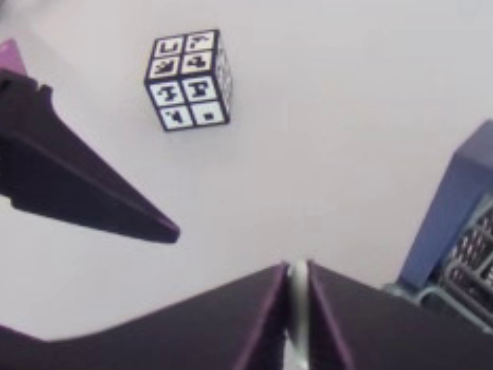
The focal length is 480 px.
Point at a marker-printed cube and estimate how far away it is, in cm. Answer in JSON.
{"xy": [187, 79], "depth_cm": 37.6}
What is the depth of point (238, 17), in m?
0.527
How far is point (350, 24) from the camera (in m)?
0.496
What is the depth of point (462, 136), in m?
0.381
